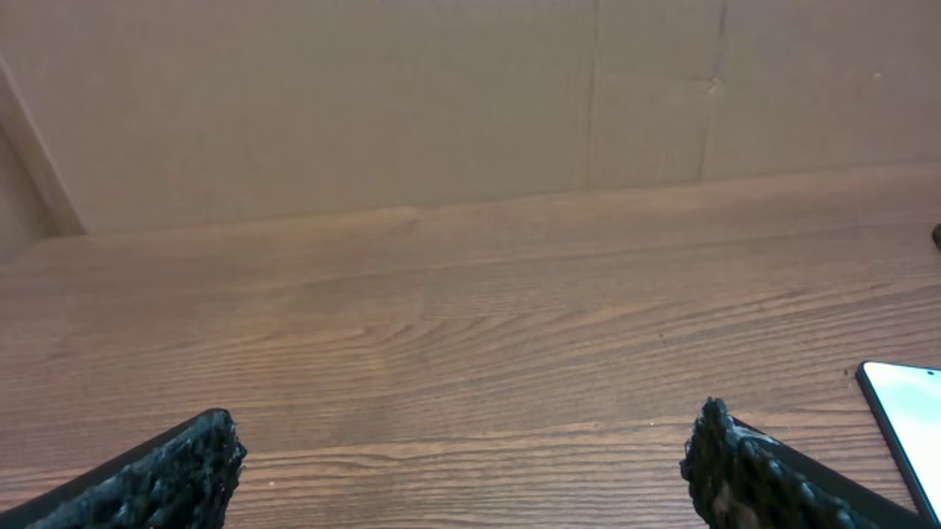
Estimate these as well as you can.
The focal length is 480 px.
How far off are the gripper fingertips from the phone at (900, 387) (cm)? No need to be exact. 33 centimetres
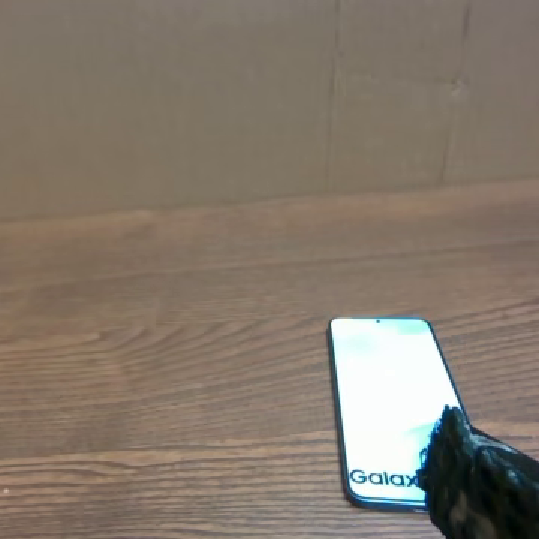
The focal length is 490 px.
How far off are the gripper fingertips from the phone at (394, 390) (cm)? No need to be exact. 25 centimetres
